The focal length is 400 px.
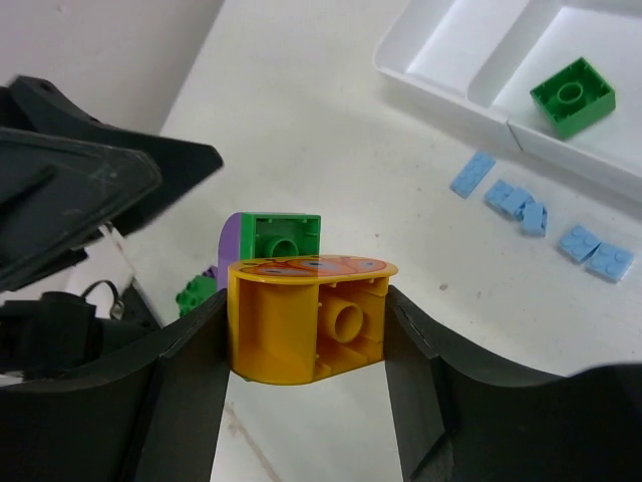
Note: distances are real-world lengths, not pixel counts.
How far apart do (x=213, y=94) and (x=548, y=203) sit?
1.497 feet

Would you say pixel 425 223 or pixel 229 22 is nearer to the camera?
pixel 425 223

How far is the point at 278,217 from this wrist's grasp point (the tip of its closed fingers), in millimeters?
31

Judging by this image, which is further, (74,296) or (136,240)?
(136,240)

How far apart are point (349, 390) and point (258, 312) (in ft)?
0.676

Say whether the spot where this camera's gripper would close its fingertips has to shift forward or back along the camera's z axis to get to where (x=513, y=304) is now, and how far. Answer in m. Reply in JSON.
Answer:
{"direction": "forward", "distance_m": 0.093}

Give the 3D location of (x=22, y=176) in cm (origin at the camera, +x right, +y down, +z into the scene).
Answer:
(-10.7, -2.4, 13.9)

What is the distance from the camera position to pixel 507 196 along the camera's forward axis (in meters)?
0.251

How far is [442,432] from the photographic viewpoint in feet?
0.231

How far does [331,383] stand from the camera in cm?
30.9

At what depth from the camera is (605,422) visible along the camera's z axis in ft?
0.114

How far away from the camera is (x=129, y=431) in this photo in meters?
0.066

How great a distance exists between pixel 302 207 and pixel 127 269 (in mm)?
328

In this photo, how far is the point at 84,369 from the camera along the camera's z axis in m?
0.078

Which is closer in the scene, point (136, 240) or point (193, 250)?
point (193, 250)

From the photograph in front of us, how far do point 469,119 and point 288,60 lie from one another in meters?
0.264

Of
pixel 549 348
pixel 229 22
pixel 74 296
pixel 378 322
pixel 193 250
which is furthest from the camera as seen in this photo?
pixel 229 22

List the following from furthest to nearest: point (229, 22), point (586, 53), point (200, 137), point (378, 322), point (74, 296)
point (229, 22), point (200, 137), point (74, 296), point (586, 53), point (378, 322)

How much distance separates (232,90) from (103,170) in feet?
1.373

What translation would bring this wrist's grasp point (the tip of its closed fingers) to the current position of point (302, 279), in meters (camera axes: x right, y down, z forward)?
(-0.001, -0.009, -0.038)

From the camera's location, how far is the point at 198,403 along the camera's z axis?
100mm

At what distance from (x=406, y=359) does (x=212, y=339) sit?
5.4 cm

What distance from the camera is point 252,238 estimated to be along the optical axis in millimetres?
143

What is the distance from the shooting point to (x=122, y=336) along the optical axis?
17.18 inches

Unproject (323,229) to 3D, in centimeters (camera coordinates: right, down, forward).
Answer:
(0.1, -1.3, 35.6)

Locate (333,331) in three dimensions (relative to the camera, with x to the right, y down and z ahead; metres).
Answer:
(0.003, 0.027, 0.121)

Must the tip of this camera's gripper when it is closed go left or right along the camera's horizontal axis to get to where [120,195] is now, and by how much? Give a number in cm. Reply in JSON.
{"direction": "left", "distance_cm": 6.7}
